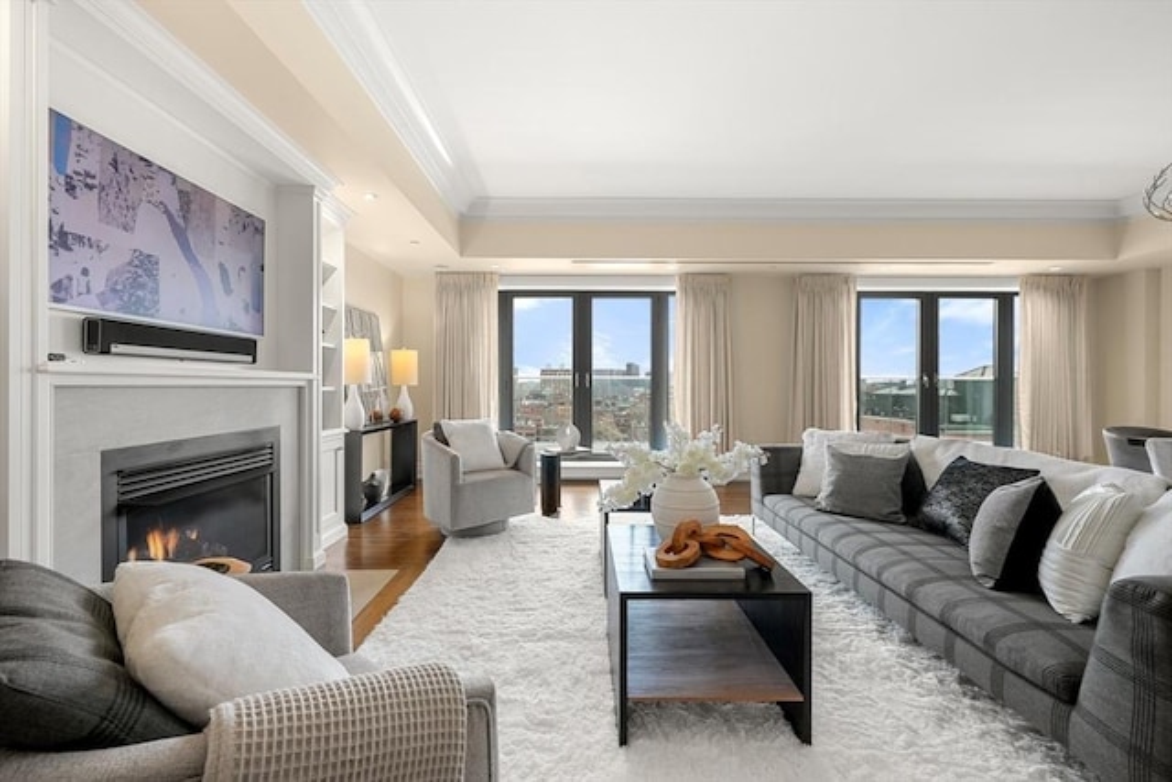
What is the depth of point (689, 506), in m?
2.453
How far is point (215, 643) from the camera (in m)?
0.991
